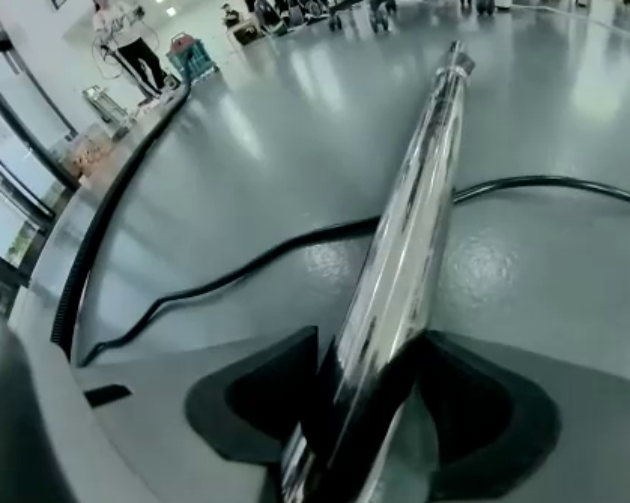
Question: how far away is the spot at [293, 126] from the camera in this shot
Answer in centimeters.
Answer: 29.4

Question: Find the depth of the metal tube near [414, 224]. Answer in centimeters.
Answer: 9.7

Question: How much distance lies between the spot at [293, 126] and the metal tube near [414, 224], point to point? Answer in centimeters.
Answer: 26.6

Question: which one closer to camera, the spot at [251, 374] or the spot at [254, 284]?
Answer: spot at [251, 374]

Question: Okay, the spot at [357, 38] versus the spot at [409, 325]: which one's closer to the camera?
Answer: spot at [409, 325]

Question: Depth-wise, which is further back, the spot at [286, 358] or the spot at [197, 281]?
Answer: spot at [197, 281]

